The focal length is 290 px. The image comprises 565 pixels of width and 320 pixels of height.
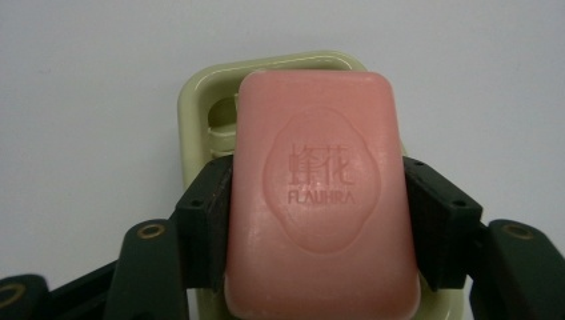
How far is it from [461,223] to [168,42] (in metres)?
0.176

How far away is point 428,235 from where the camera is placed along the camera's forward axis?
7.5cm

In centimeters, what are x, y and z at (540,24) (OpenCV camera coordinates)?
(17.4, -9.1, 19.4)

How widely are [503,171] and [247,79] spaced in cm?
14.1

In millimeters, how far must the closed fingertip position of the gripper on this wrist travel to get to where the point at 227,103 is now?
54

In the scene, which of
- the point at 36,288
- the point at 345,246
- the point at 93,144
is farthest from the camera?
the point at 93,144

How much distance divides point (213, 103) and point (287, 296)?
0.090 metres

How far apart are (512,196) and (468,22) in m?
0.121

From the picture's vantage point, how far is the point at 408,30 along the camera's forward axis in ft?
0.612

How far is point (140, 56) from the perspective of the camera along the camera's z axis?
168mm

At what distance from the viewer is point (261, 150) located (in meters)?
0.082

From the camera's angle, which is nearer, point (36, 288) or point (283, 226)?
point (36, 288)

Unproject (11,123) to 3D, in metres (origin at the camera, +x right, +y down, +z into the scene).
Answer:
(-0.139, -0.019, 0.147)

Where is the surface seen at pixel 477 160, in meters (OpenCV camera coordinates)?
(0.102, 0.000, 0.150)

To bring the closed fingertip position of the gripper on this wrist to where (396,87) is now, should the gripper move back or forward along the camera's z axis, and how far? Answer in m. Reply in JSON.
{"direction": "forward", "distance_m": 0.054}

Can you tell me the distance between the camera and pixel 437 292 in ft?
0.262

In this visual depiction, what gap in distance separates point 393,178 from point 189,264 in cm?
5.9

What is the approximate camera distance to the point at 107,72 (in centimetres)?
16.2

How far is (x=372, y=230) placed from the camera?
76 millimetres

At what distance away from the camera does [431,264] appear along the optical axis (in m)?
0.075

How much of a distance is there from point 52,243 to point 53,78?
0.093m

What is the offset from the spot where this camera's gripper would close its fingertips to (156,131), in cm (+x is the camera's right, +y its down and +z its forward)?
(-7.5, -2.2, 3.5)

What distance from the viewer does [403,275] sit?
7.4cm

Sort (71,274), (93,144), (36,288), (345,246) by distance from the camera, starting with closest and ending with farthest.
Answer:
(36,288), (345,246), (71,274), (93,144)

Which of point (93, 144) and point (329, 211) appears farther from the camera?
point (93, 144)

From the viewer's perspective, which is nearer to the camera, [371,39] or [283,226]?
[283,226]

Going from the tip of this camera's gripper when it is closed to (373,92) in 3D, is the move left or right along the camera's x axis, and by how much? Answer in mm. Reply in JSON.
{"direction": "right", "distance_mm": 19}
